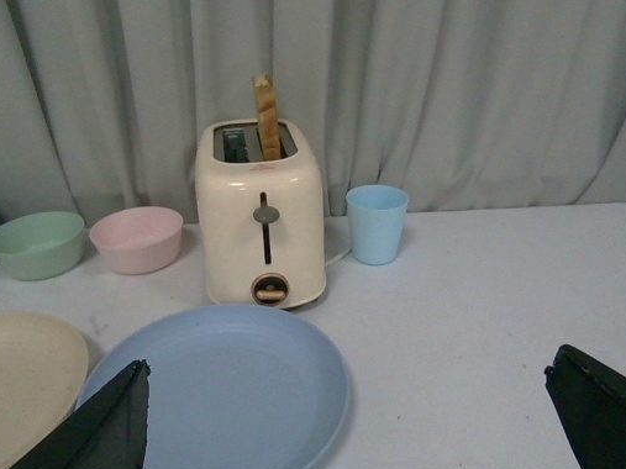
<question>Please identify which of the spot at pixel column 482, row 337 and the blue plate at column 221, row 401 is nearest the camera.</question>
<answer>blue plate at column 221, row 401</answer>
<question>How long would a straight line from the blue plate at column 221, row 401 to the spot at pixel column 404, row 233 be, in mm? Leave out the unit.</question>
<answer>387</answer>
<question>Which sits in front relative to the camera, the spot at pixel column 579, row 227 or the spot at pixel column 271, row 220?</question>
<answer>spot at pixel column 271, row 220</answer>
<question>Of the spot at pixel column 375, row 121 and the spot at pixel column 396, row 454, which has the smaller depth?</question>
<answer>spot at pixel column 396, row 454</answer>
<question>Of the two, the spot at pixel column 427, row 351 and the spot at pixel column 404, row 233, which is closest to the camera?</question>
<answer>spot at pixel column 427, row 351</answer>
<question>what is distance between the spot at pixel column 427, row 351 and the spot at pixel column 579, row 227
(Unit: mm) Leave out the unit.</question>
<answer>383</answer>
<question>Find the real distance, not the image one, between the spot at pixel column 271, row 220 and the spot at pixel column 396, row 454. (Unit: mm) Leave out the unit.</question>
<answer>232</answer>
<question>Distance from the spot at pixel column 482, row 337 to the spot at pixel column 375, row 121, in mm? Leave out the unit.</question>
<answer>313</answer>
